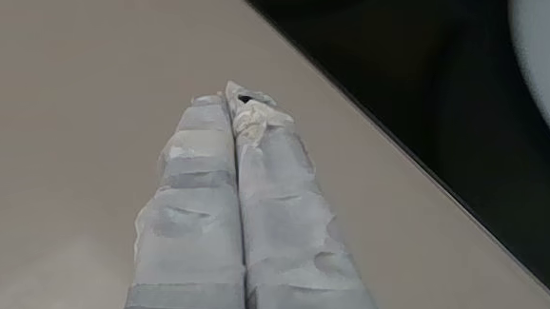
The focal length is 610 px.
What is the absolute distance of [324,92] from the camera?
34.3cm

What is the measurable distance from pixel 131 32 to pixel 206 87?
5.7 cm

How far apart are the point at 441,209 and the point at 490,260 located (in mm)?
32

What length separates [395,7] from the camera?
1.238ft

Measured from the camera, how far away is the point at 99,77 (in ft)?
1.08

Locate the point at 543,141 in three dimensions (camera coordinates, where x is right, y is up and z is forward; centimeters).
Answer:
(13.9, 0.7, 34.6)

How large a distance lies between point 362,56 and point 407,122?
47 mm

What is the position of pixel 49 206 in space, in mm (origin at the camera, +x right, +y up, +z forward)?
(-112, -26, 291)

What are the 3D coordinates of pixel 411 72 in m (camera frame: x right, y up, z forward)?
(0.074, 0.046, 0.356)

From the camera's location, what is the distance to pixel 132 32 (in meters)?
0.34

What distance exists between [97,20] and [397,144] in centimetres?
18.1

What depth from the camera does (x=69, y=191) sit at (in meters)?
0.30

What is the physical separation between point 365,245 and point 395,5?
15.4 centimetres

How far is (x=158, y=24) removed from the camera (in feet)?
1.15

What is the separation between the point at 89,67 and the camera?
32.9 centimetres

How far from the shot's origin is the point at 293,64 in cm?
34.9

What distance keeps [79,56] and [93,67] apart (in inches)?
0.43

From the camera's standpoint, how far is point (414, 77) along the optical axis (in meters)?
0.35
